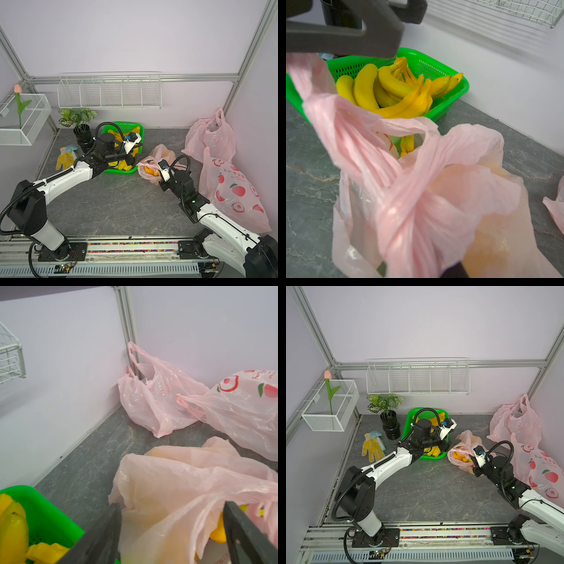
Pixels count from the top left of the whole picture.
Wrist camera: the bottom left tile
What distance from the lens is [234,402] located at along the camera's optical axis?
14.43 inches

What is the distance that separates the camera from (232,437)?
0.387 m

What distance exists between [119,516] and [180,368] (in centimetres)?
61.8

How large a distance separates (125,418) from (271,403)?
17.74 inches

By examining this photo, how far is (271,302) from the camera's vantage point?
365 millimetres

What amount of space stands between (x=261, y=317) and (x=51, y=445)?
0.703 meters

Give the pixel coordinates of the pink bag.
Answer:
[173,483]

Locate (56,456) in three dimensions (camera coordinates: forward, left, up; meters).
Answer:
(0.518, 0.236, -0.088)

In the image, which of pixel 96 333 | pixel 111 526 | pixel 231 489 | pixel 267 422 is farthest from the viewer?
pixel 96 333

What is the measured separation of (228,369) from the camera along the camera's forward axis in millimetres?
518

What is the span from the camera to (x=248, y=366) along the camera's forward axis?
476mm

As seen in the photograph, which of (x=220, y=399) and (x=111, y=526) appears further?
(x=220, y=399)

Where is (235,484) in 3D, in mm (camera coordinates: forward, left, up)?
(125, -86, -50)

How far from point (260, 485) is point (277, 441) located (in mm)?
311

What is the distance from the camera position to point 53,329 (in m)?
0.445

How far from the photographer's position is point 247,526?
6.0 cm

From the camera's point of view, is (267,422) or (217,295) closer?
(267,422)

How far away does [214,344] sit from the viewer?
1.655ft
